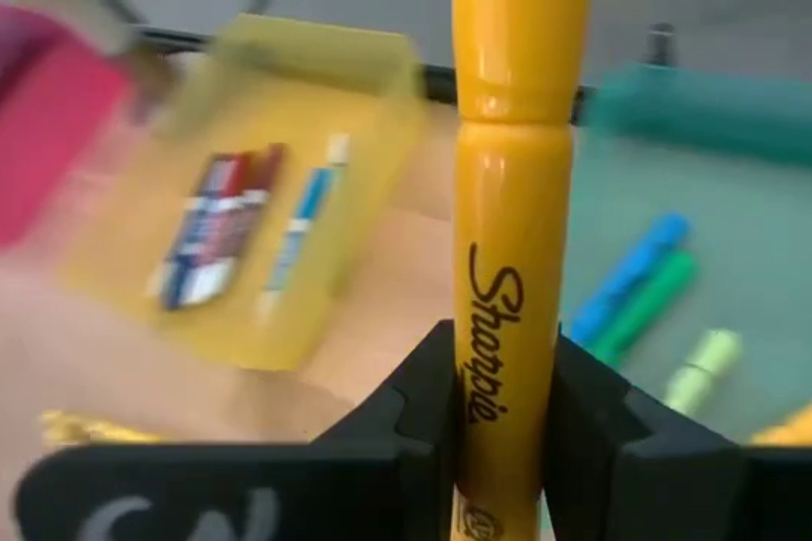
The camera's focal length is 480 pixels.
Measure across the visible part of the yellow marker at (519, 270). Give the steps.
Real size ≈ 1.5 cm
Edges: (454, 270), (560, 270)
Size in the image = 560 - 454 = 106 px
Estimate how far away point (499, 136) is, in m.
0.062
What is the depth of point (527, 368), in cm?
7.3
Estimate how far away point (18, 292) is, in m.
0.431
